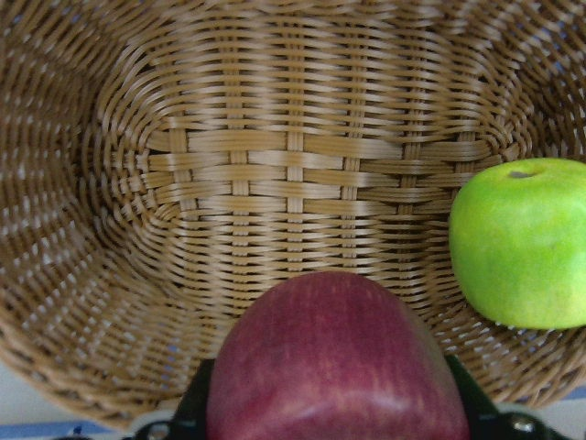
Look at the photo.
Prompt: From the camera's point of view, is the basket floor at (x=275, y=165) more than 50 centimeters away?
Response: No

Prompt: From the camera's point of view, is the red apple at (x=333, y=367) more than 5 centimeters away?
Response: Yes

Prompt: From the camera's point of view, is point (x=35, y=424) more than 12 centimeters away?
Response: Yes

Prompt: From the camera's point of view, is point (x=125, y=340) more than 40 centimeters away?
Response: No

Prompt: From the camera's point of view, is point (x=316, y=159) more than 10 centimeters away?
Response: Yes

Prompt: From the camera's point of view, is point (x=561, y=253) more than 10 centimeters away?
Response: Yes

